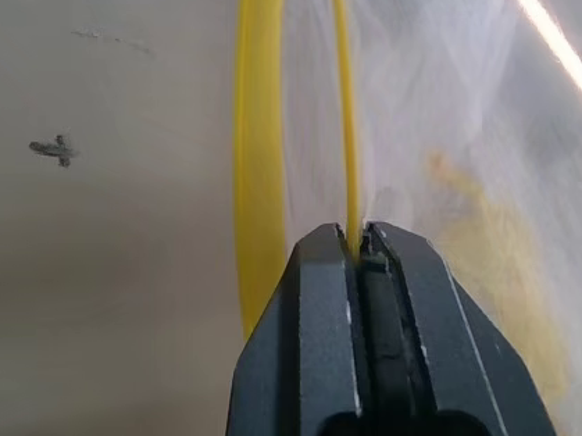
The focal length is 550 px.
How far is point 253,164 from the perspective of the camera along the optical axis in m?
0.131

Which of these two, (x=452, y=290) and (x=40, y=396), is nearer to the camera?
(x=452, y=290)

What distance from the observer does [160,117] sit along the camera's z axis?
13.8 centimetres

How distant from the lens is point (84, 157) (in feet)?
0.410

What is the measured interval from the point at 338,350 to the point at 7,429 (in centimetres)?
6.9

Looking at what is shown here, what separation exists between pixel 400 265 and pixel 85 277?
0.230 feet

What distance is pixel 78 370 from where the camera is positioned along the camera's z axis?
10.7cm

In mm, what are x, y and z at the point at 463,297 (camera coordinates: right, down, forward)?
(22, 10, 71)

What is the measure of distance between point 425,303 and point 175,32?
0.115 m

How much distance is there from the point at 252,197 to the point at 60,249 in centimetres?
4.3

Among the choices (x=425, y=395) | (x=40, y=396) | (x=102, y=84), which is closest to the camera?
(x=425, y=395)

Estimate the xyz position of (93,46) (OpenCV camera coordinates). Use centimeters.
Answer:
(-5.1, -4.4, 13.8)

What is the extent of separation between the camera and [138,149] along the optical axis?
0.132 m

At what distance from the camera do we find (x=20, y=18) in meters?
0.130

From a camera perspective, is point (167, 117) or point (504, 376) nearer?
point (504, 376)

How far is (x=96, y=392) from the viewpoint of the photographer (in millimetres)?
106

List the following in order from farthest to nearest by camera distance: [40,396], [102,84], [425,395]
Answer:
[102,84] > [40,396] > [425,395]

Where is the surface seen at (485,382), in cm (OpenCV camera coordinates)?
(2.2, 1.8, 6.1)

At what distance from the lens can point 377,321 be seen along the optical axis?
7.0cm

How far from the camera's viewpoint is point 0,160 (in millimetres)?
115

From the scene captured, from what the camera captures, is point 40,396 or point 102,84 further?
point 102,84
